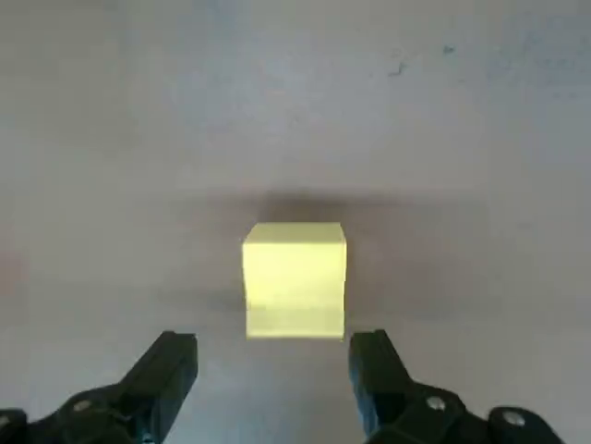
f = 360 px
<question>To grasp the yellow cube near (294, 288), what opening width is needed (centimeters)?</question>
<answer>6.0 centimeters</answer>
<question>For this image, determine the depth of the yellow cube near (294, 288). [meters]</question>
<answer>0.211 meters</answer>
